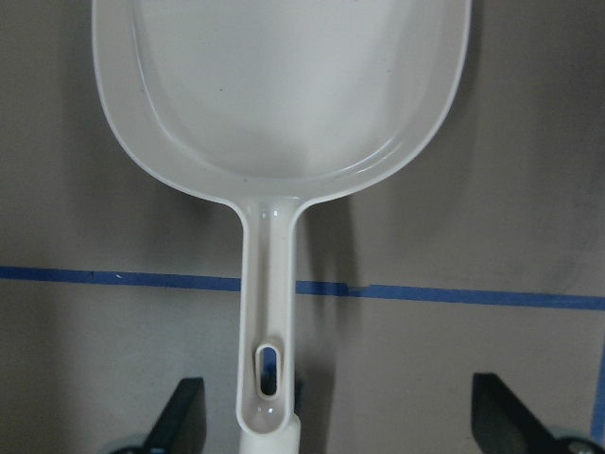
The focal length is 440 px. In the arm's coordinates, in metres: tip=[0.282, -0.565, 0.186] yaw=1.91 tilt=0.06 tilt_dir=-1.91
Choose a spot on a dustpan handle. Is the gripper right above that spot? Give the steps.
Dustpan handle: pixel (257, 331)
Going straight down, the gripper lands at: (333, 291)
Gap right in the picture ~ -0.041 m
Gap up in the picture ~ 0.000 m
Picture right, in the arm's axes = (cos(yaw), sin(yaw)) = (cos(1.91), sin(1.91)) = (-0.333, 0.943)
Picture up, in the arm's axes = (-sin(yaw), cos(yaw)) = (-0.943, -0.333)
Move = gap right * picture right + gap up * picture up = -0.041 * (-0.333, 0.943) + 0.000 * (-0.943, -0.333) = (0.014, -0.039) m
Target = tip + move = (0.282, -0.565) + (0.014, -0.039) = (0.296, -0.604) m
Length of the move = sqrt(0.014**2 + (-0.039)**2) = 0.041 m
Lined up (within 0.02 m)? 0.041 >= 0.02, so no
